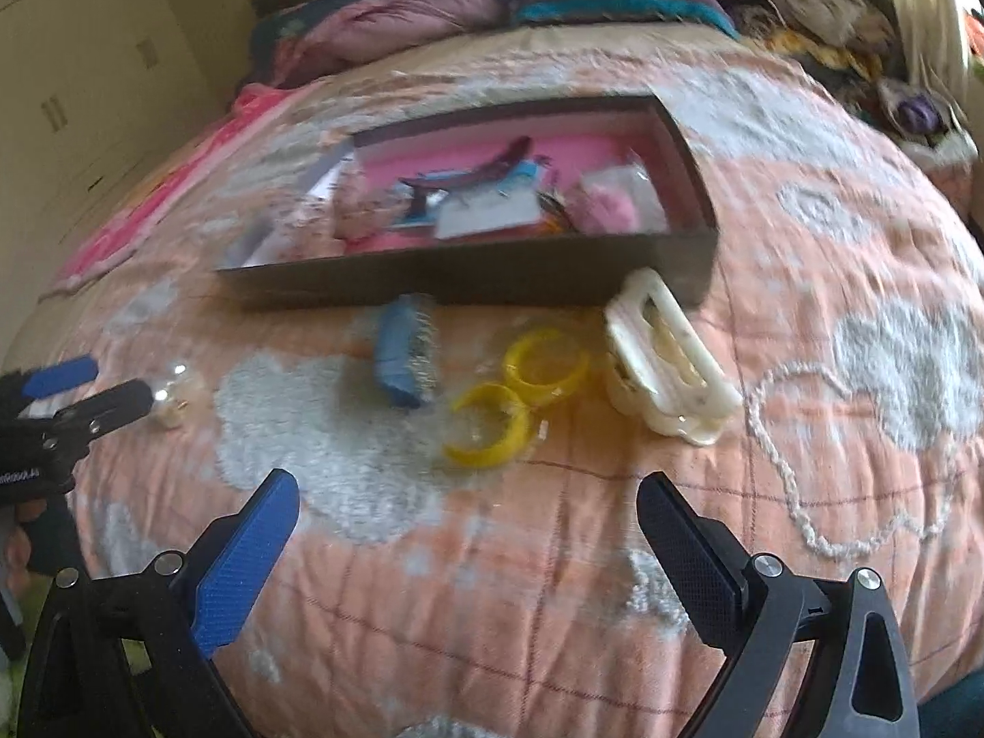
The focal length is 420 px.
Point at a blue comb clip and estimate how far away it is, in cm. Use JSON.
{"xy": [400, 356], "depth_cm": 17.7}
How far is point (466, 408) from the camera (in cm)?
18.3
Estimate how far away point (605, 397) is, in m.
0.167
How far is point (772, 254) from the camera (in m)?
0.185
